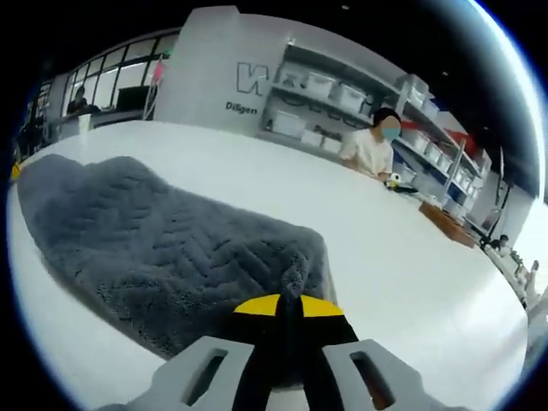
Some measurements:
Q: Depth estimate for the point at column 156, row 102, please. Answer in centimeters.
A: ~180 cm
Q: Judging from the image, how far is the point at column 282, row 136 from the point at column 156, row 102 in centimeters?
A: ~202 cm
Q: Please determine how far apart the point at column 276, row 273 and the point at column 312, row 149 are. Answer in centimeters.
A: ~210 cm
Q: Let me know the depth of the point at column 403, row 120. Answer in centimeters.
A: ~216 cm
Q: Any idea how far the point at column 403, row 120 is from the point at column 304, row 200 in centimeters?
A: ~302 cm
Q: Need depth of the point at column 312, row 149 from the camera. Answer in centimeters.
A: ~203 cm
